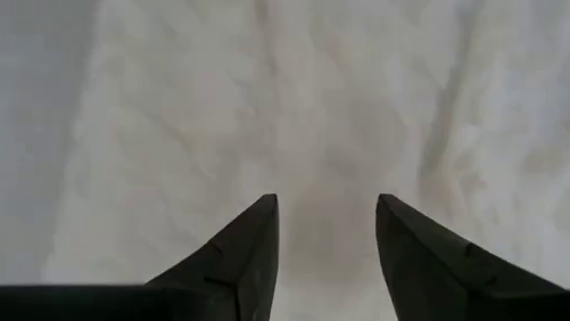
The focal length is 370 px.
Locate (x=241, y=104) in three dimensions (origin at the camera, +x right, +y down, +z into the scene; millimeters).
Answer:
(-17, -22, 146)

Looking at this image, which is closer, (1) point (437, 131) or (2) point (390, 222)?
(2) point (390, 222)

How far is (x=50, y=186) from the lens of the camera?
15.0 centimetres

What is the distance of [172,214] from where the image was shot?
0.154 meters

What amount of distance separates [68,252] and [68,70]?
75 mm

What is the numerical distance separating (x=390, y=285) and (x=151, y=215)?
102 millimetres

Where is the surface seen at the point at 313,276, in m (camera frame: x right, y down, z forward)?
(0.013, 0.052, 0.167)

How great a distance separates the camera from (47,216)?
152 mm

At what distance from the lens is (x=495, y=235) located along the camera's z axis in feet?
0.548

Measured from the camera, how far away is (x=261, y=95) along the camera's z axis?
0.145m

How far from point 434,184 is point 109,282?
0.148 metres

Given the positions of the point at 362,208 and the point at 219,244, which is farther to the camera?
the point at 362,208

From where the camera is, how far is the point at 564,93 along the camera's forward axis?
0.152 meters

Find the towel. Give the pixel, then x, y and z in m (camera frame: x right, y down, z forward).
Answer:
(380, 80), at (0.039, -0.033, 0.151)

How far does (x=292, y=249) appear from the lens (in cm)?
16.3

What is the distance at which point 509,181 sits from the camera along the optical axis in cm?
16.1

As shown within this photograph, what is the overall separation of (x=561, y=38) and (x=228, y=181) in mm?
149
